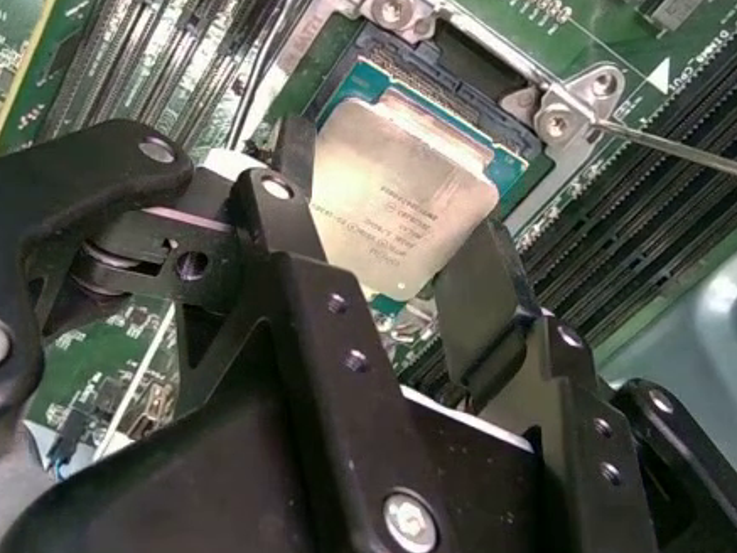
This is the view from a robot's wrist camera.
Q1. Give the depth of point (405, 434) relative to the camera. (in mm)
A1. 73 mm

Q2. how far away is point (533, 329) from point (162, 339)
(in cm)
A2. 11.8 cm

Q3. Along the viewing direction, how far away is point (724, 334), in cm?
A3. 17.8 cm

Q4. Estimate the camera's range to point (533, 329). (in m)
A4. 0.127 m

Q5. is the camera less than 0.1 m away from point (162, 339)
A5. no

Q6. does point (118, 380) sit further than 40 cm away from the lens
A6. no

